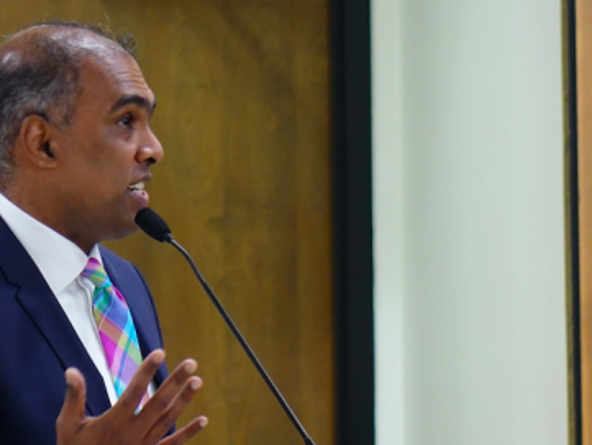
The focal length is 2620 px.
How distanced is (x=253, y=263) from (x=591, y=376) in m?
1.90

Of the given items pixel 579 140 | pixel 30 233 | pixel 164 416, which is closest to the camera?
pixel 164 416

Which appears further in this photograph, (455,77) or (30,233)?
(455,77)

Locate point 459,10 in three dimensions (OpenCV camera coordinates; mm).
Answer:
(352, -453, 5635)

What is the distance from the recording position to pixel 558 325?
4.83 meters

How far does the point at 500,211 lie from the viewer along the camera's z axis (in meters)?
5.25

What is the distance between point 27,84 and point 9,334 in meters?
0.44

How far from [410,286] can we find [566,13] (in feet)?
5.26

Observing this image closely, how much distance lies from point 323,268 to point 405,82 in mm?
515

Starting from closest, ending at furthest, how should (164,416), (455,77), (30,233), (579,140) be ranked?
(164,416), (30,233), (579,140), (455,77)

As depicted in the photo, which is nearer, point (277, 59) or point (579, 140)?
point (579, 140)

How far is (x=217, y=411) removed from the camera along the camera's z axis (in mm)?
6439

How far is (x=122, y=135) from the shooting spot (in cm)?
331

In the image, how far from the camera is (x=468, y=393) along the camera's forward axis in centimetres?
554

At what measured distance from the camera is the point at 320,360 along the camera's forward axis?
6.49 metres

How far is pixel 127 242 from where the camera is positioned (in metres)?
6.35

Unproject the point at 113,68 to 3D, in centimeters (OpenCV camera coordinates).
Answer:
(-23, -20, 333)

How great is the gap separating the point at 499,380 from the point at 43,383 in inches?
94.1

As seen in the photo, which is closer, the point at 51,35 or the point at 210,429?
the point at 51,35

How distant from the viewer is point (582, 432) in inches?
184

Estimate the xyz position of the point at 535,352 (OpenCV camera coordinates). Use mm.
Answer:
(455, 246, 4987)

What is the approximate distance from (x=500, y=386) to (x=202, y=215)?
4.58ft

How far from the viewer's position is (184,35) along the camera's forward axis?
6.46 m
